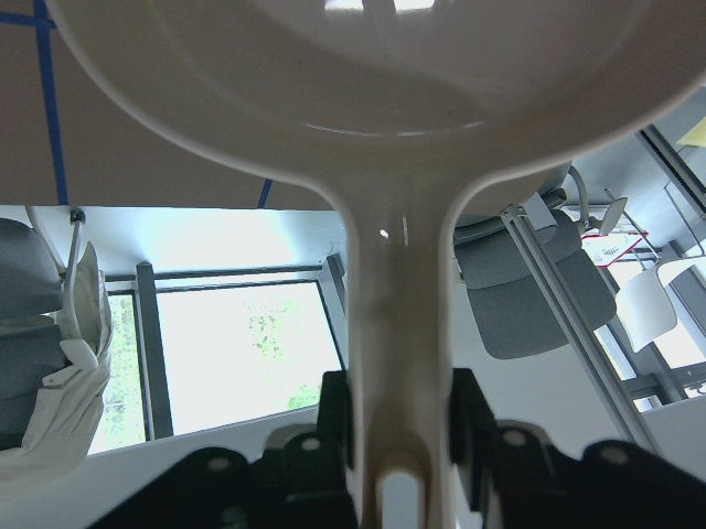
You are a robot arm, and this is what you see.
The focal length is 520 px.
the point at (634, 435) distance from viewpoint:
81 centimetres.
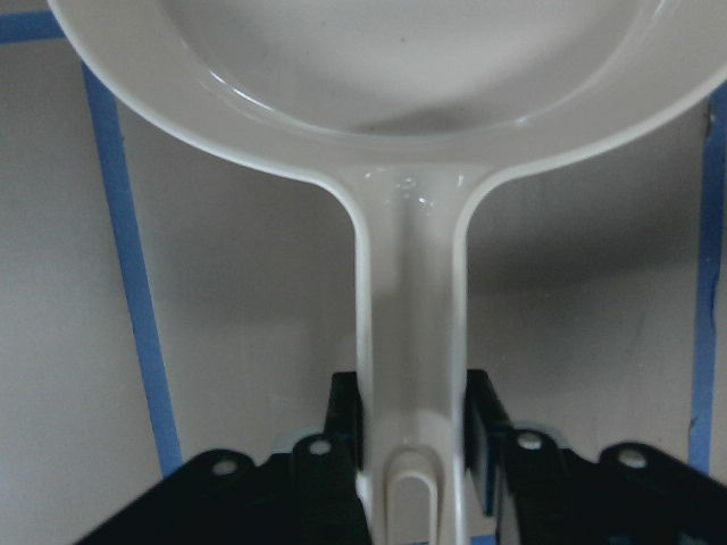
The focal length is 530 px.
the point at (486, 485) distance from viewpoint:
13 centimetres.
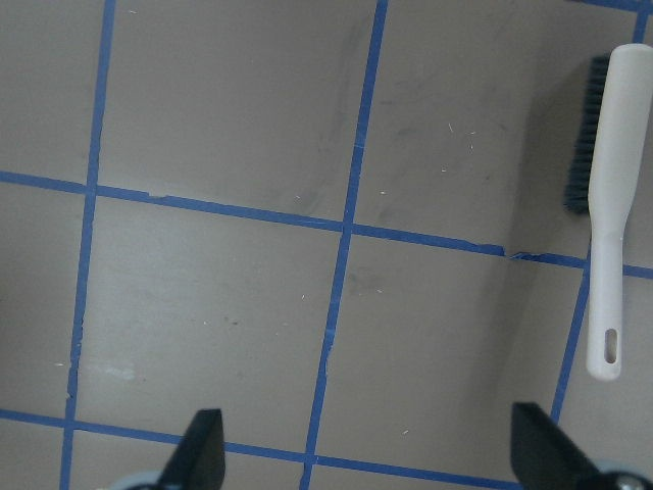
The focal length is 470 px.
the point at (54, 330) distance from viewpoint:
46 centimetres.
